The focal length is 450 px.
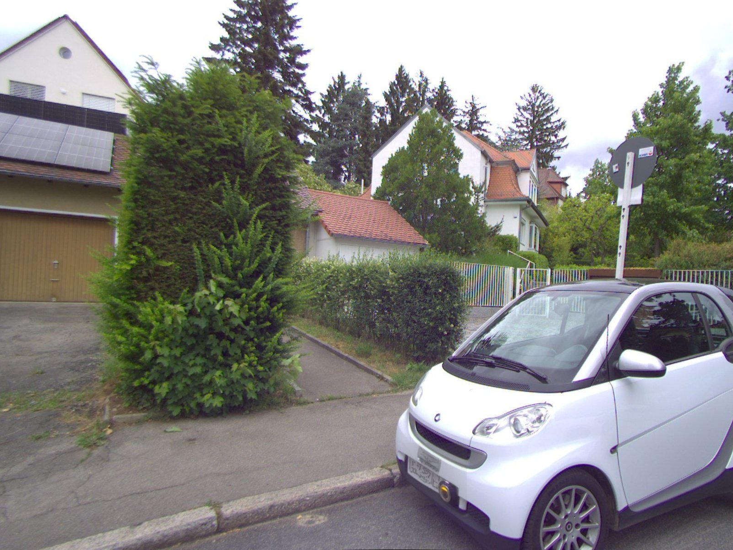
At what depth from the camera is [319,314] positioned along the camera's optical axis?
33.8 feet

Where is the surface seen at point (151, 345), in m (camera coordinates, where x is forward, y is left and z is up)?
(4.38, 2.01, -0.64)

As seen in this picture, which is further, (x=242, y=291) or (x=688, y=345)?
(x=242, y=291)

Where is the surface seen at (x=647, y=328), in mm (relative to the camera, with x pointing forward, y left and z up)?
(3344, -2172, -397)

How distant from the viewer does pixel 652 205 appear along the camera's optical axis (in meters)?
16.0

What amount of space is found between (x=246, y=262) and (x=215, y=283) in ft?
1.24

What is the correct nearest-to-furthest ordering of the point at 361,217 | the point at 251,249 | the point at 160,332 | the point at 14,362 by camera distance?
the point at 160,332 → the point at 251,249 → the point at 14,362 → the point at 361,217

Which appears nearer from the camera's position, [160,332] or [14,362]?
[160,332]

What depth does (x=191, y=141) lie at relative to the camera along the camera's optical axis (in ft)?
15.1

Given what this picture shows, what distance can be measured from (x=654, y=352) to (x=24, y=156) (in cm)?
1347

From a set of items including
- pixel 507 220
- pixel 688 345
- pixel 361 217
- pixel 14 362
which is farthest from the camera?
pixel 507 220

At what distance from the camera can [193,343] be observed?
183 inches

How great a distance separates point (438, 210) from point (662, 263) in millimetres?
7515

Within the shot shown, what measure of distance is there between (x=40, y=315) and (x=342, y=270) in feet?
20.4

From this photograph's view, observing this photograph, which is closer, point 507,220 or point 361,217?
point 361,217

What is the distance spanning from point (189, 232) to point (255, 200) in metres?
0.74

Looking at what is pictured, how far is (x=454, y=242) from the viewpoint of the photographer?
17534mm

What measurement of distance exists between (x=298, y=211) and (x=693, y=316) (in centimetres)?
405

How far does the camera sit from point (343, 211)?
1473cm

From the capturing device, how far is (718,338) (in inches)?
112

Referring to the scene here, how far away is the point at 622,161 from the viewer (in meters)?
5.21

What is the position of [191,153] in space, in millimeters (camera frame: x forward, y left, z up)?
(4621, 1728, 1157)

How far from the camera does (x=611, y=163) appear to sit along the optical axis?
17.5ft
